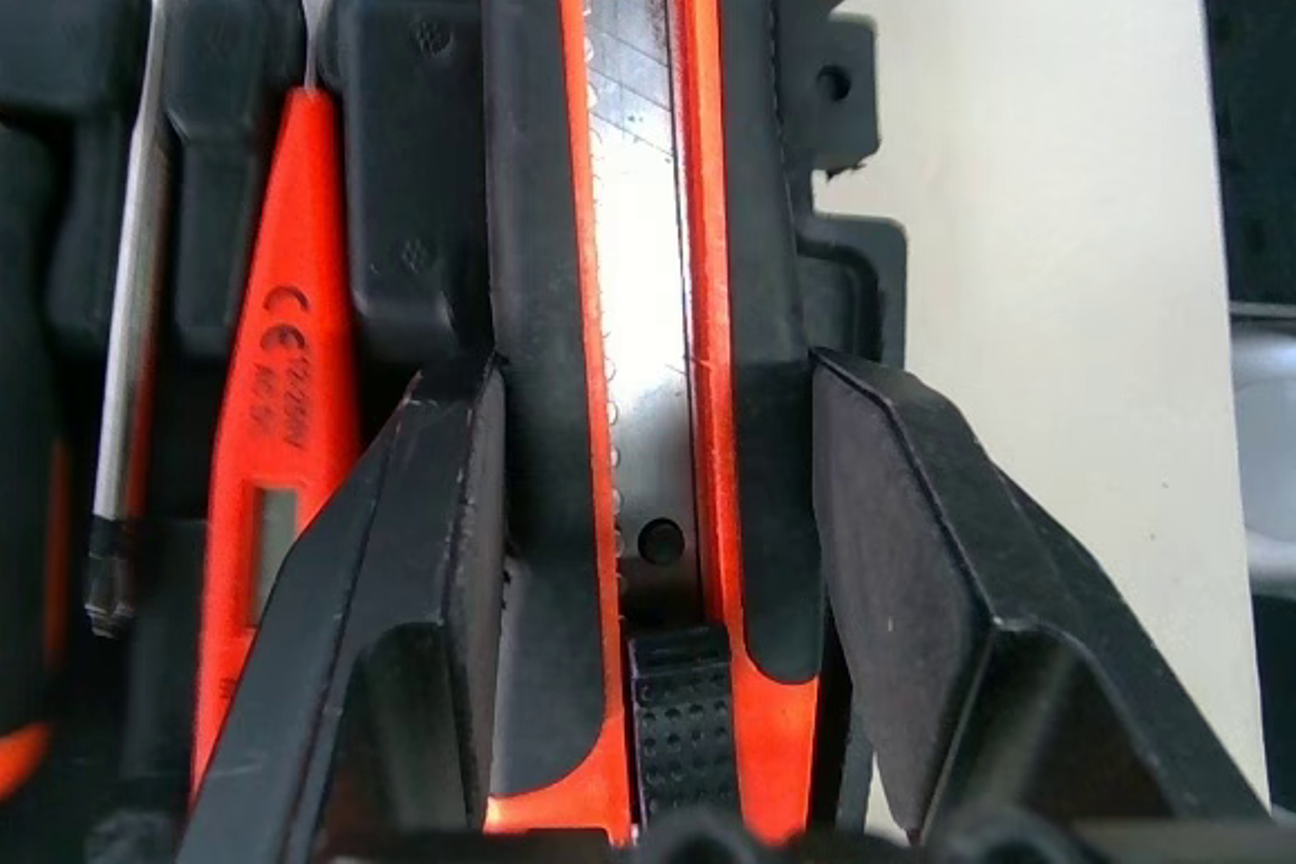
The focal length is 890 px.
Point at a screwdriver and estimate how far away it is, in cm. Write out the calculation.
Position in the image: (287, 433)
Edges: (232, 364), (355, 387)
Apparent span = √((355 - 232)² + (387 - 364)²) = 125 px
Physical span ≈ 1.5 cm
Distance from the camera = focal length · physical span / apparent span = 890 · 1.5 / 125 = 10.7 cm
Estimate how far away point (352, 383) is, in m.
0.109
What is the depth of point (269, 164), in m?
0.113
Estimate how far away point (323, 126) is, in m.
0.113
